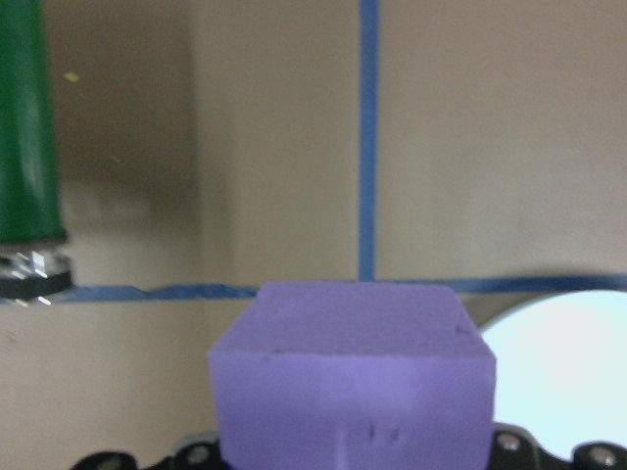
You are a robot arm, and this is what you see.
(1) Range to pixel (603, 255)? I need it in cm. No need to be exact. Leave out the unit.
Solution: 25
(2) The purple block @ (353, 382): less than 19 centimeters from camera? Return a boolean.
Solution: true
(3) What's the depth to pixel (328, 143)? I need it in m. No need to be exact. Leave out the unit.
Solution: 0.23
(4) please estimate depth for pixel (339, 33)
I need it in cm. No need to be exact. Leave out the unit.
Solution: 22
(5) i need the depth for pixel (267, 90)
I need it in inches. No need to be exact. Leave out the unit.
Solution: 9
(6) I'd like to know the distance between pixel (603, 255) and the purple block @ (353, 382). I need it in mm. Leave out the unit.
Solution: 210
